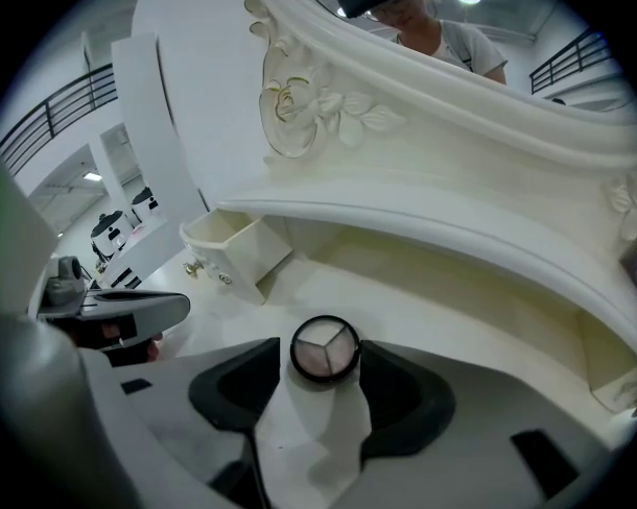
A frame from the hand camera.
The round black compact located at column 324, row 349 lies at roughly 10.9 centimeters from the camera.
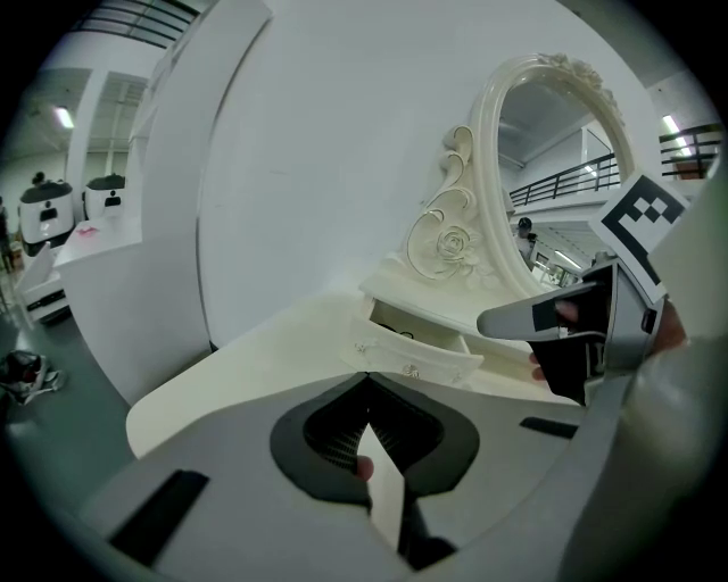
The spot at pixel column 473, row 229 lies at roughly 28.3 centimeters from the camera.
